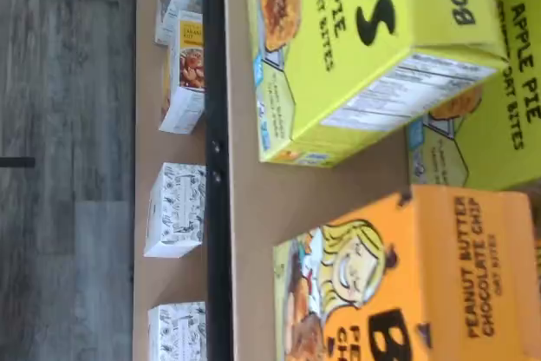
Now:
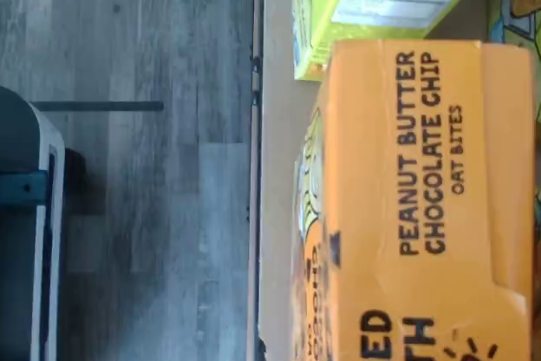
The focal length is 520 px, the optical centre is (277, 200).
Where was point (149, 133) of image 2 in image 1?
[18, 190]
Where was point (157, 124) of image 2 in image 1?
[27, 181]
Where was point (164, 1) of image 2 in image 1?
[36, 54]
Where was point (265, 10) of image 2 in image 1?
[231, 100]
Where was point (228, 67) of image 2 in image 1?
[107, 124]
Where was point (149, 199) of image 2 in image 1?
[17, 261]
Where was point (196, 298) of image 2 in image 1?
out of view
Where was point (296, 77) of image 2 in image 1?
[261, 160]
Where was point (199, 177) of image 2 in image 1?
[75, 237]
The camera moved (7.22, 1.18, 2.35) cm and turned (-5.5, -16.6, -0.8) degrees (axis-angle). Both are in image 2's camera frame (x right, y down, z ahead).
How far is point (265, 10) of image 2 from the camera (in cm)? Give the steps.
Same point in image 1: (231, 100)
Lens distortion: small
Corrected for the turn = (231, 100) rotated by (5.5, 16.6, 0.8) degrees = (386, 45)
Parallax in x = 386 − 265 = 121 px
Pixels from centre = 386 − 277 = 109 px
Depth = (focal length × move right − pixels from centre × move ahead) ÷ parallax = (520 × 7.22 − 109 × 2.35) ÷ 121 = (3754.4 − 256.15) ÷ 121 = 3498.25 ÷ 121 = 28.9 cm
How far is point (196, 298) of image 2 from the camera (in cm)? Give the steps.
Same point in image 1: out of view, so can't triangulate
Estimated depth ≈ 99.0 cm
